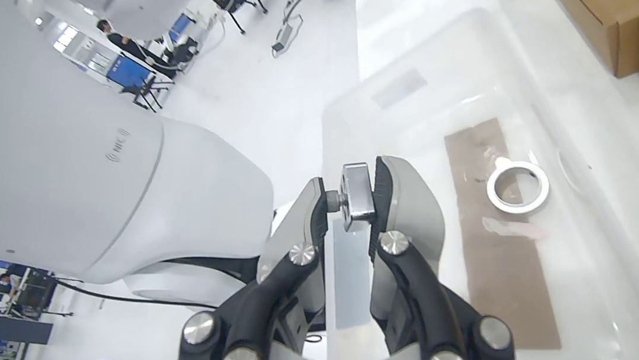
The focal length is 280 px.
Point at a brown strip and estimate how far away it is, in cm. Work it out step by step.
Location: (506, 279)
Endpoints: (465, 129), (522, 348)
Size in pixels = √((522 − 465)² + (348 − 129)²) = 226 px
Real size ≈ 21.2 cm
Distance from the camera = focal length × real size / size in pixels = 280 × 21.2 / 226 = 26.3 cm
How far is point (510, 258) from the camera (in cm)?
24.3
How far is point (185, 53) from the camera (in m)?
3.946
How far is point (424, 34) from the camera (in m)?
0.414
